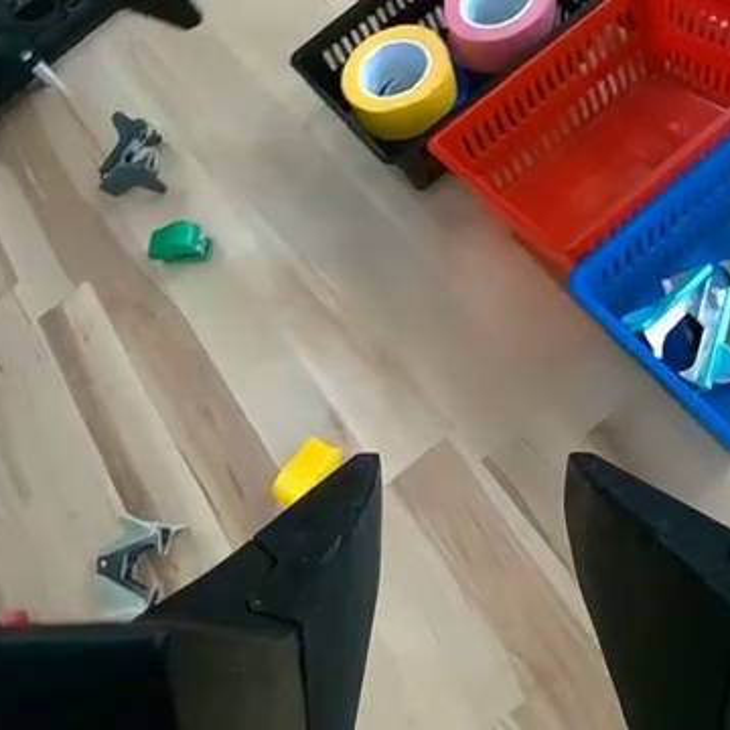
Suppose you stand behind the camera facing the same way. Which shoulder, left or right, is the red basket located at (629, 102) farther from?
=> Left.
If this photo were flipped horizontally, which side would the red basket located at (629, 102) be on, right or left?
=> Left.
